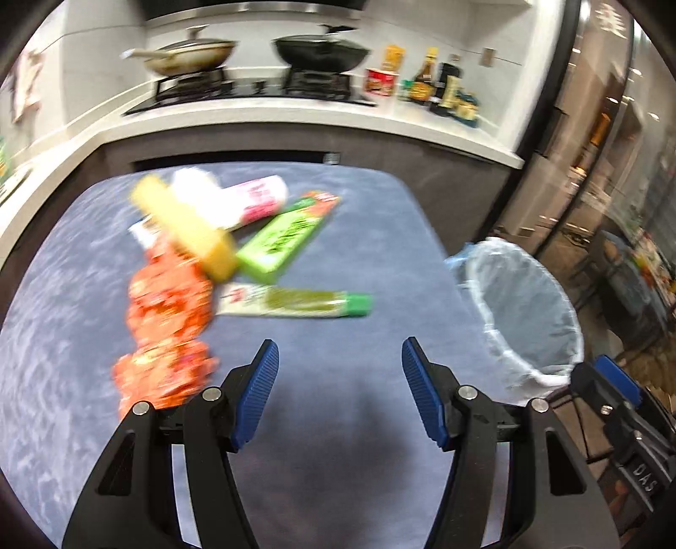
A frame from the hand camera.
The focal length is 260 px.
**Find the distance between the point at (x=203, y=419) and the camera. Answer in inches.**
2.4 in.

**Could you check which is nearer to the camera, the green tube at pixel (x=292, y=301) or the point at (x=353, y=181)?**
The green tube at pixel (x=292, y=301).

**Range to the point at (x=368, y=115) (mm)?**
551 mm.

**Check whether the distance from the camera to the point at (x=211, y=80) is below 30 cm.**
No.

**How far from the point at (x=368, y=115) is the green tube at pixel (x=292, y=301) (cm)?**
53.6 cm.

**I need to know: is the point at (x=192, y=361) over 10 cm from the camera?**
Yes.

